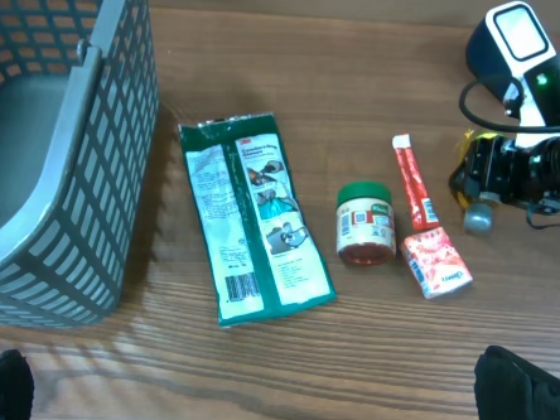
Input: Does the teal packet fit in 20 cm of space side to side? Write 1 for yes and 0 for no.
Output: 1
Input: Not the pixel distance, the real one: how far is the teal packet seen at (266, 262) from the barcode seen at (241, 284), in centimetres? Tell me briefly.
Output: I get 4.0 cm.
